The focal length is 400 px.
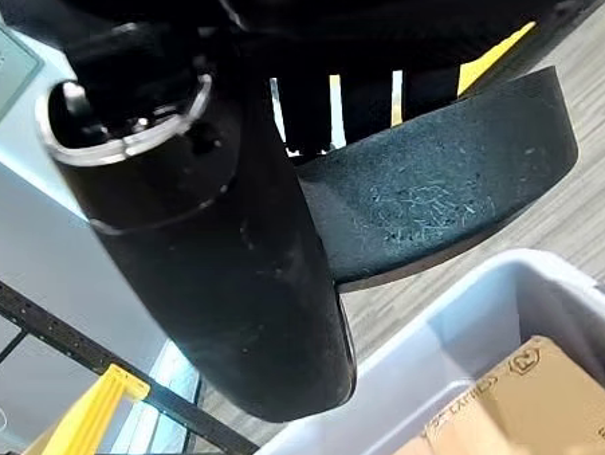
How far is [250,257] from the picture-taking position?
6.1cm

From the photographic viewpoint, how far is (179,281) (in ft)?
0.202

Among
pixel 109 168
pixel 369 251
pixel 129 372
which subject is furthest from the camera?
pixel 129 372

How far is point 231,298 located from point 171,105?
0.030 meters

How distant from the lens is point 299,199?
0.221ft

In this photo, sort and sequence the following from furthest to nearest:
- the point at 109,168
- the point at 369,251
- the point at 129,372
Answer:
1. the point at 129,372
2. the point at 369,251
3. the point at 109,168

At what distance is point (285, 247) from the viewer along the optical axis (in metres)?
0.064

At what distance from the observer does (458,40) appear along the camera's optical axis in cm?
5.9

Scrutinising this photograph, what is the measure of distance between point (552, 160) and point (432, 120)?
0.027 meters

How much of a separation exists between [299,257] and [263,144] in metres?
0.019

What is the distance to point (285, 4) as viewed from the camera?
0.164 ft

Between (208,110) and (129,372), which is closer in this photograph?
(208,110)

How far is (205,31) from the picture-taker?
5.4 centimetres

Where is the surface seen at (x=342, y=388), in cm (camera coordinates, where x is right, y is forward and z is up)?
(0.8, 8.5, -3.4)

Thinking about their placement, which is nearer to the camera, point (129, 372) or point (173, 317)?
point (173, 317)

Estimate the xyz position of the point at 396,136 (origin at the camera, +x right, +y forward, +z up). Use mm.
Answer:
(17, 75, 17)

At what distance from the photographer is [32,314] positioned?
2.423 ft

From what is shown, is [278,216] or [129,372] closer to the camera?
[278,216]

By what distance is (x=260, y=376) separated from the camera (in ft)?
0.248

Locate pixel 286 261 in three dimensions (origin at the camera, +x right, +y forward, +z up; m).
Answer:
(-0.003, 0.065, -0.005)

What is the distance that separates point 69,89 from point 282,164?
3.1 cm

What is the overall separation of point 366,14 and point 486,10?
0.053ft

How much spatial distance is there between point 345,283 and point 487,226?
0.093ft
